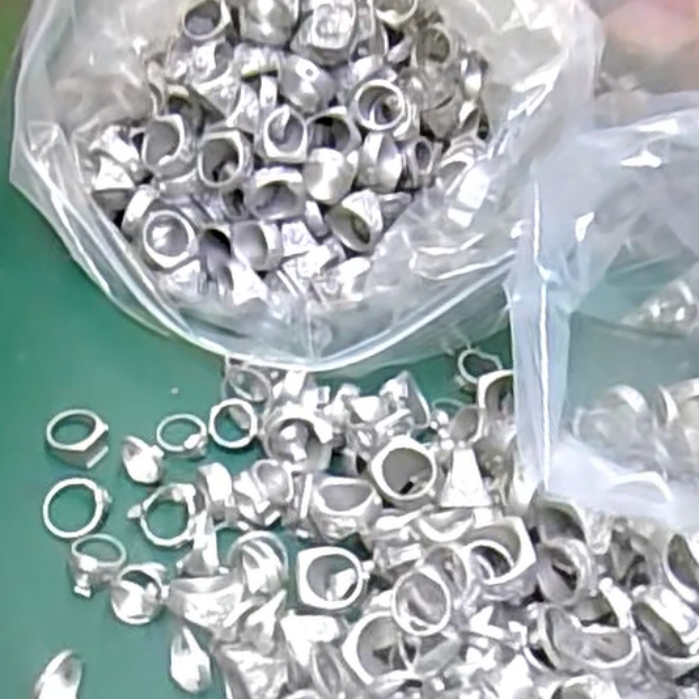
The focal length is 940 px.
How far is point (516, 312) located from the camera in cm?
36.2

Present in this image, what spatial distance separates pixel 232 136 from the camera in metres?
0.415

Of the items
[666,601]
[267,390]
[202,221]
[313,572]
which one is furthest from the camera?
[202,221]

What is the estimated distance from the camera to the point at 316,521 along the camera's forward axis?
0.364m

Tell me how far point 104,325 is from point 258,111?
0.120 metres

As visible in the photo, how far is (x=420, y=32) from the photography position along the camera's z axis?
1.547ft

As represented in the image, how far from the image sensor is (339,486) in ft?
1.231

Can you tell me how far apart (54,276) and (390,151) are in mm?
168

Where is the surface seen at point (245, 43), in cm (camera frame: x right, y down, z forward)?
(-4.8, -14.3, 42.9)

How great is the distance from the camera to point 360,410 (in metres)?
0.391

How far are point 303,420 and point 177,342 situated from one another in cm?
7.7

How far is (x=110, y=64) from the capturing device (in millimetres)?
418

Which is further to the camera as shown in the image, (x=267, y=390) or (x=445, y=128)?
(x=445, y=128)

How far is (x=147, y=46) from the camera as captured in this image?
41.5 cm

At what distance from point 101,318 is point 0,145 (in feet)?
0.347

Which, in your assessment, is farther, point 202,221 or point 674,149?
point 202,221

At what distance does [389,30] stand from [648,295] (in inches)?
7.27

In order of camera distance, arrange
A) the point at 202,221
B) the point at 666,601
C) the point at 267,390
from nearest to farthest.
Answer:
the point at 666,601
the point at 267,390
the point at 202,221

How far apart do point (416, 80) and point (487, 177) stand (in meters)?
0.111

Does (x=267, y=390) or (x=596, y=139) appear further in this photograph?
(x=267, y=390)

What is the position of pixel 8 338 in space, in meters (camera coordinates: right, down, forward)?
(-0.152, -0.005, 0.407)

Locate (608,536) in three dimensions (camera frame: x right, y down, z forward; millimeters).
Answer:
(85, 61, 336)

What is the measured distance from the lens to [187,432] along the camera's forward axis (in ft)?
1.303
